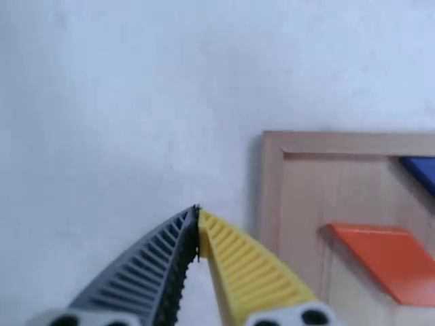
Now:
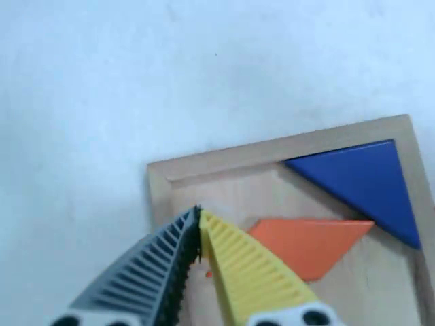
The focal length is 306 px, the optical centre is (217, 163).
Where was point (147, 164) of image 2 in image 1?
[264, 132]
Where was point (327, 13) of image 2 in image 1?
out of view
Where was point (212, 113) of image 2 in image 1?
[336, 92]
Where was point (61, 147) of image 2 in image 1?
[172, 93]
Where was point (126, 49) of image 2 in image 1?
out of view
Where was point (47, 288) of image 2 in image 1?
[138, 229]
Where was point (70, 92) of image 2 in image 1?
[191, 35]
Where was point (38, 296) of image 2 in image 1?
[127, 235]
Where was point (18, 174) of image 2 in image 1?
[123, 112]
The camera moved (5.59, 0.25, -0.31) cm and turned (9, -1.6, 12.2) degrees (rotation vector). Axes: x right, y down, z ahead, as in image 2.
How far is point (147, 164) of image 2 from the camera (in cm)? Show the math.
Same point in image 1: (264, 132)
Lens distortion: small
With the camera's turn undone = (264, 132) rotated by (-9, 1.6, -12.2) degrees = (270, 170)
Shift in x = 270 - 147 = 123 px
Pixels from centre = 270 - 217 = 53 px
Depth = (focal length * move right - pixels from centre * move ahead) / shift = (306 * 5.59 - 53 * (-0.31)) / 123 = (1710.54 - (-16.43)) / 123 = 1726.97 / 123 = 14.0 cm
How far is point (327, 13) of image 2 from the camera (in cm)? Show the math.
Same point in image 1: out of view, so can't triangulate
Depth by eye ~ 15.1 cm
